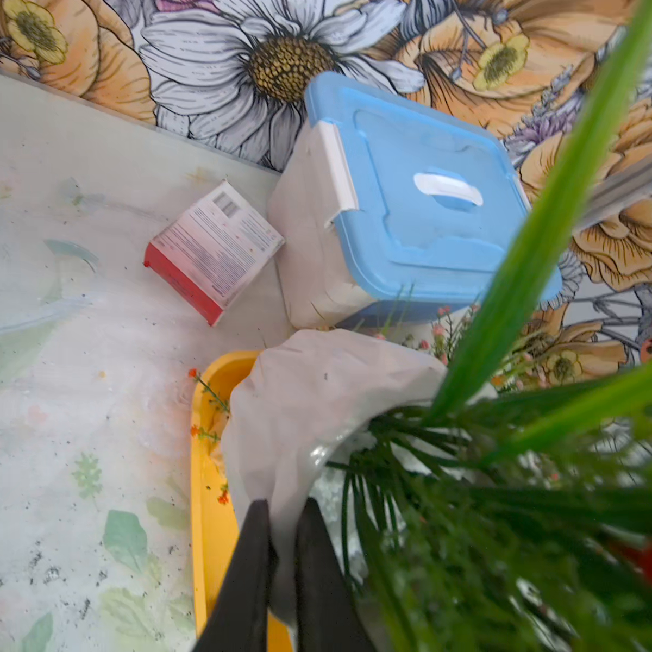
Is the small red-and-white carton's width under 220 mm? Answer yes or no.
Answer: Yes.
